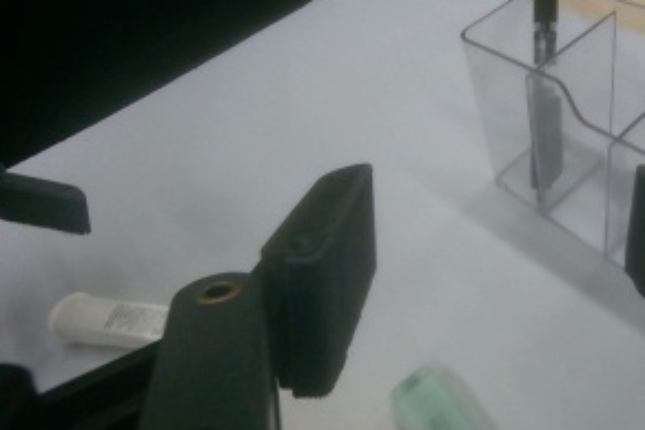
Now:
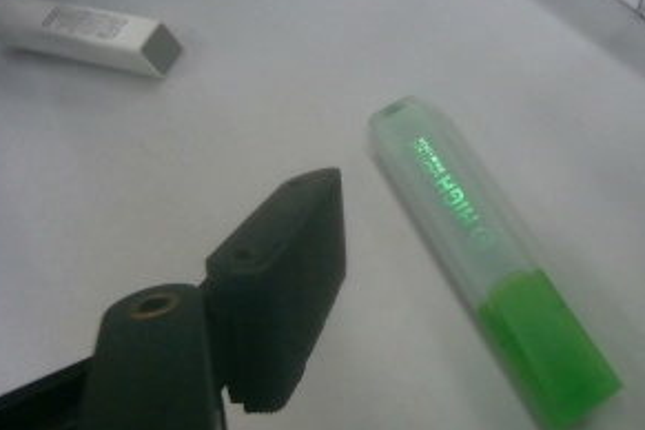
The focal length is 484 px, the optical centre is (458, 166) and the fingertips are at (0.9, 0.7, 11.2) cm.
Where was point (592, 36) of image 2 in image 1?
[571, 281]
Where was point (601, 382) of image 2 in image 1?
out of view
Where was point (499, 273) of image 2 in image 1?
out of view
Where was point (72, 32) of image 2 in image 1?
[129, 330]
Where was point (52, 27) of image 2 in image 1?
[112, 328]
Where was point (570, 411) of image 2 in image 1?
out of view
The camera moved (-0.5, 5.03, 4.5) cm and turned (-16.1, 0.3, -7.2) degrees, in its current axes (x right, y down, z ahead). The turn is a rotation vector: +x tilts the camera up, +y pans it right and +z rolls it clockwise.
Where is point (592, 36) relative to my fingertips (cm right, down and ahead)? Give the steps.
Match in image 1: (571, 281)
Lens distortion: small
Corrected for the turn = (571, 281) rotated by (16.1, -0.3, 7.2) degrees = (559, 156)
Parallax in y = 156 - 36 = 120 px
Pixels from centre = 156 - 166 = -10 px
Depth = (focal length * move down - pixels from centre * move ahead) / parallax = (484 * 5.03 - (-10) * 4.5) / 120 = (2434.52 - (-45)) / 120 = 2479.52 / 120 = 20.7 cm
Right of the camera = (x - centre x) * depth / focal length = (592 - 458) * 20.7 / 484 = 5.7 cm
Down from the camera = (y - centre y) * depth / focal length = (36 - 166) * 20.7 / 484 = -5.6 cm
Offset = (right, down, depth) - fingertips = (5.7, -5.6, 20.7) - (0.9, 0.7, 11.2) = (4.8, -6.3, 9.5) cm
If I closed now, would that point be between the fingertips? no
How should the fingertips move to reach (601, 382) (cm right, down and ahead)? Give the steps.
Match in image 1: out of view, so can't triangulate
Depth by eye ≈ 12.8 cm
Right of the camera = (x - centre x) * depth / focal length = (601 - 458) * 12.8 / 484 = 3.8 cm
Down from the camera = (y - centre y) * depth / focal length = (382 - 166) * 12.8 / 484 = 5.7 cm
Offset = (right, down, depth) - fingertips = (3.8, 5.7, 12.8) - (0.9, 0.7, 11.2) = (2.9, 5.0, 1.6) cm
If I closed now, would that point be between the fingertips? no
